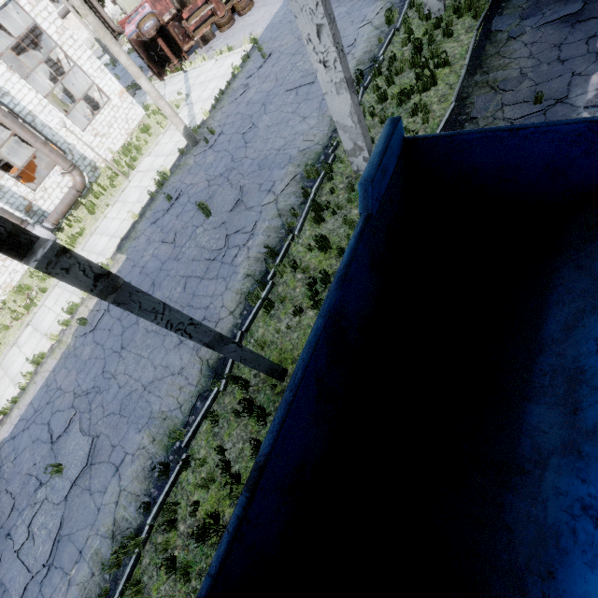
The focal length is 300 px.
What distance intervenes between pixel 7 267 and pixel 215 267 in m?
14.7

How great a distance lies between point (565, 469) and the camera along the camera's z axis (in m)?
2.60

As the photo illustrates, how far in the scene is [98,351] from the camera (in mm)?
10172

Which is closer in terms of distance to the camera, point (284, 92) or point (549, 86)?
point (549, 86)

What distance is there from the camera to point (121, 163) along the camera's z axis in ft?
57.8

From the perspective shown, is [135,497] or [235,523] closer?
[235,523]

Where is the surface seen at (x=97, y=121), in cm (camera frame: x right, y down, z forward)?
(-1215, -1074, 1805)

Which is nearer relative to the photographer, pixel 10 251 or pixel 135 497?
pixel 10 251

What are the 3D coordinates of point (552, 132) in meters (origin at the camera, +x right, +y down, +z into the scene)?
(2.70, -1.78, 3.18)

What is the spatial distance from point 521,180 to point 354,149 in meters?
4.74

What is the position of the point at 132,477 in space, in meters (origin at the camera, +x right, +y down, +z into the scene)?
(-4.02, 4.32, 7.21)

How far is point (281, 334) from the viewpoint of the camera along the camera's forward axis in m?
7.14

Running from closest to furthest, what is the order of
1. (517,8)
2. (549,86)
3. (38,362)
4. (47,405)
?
(549,86), (517,8), (47,405), (38,362)

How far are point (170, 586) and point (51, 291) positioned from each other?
536 inches

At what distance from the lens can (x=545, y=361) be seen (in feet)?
10.4

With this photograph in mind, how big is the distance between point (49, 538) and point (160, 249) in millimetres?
8792

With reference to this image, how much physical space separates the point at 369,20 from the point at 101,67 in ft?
51.7

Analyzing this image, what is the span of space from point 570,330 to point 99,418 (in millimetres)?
10719

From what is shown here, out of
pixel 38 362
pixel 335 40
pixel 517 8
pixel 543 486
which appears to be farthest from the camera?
pixel 38 362

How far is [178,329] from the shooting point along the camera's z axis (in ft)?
13.6

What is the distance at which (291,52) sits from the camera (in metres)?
14.0

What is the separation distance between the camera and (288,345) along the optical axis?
6.93 meters

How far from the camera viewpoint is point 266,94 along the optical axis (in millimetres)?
13227
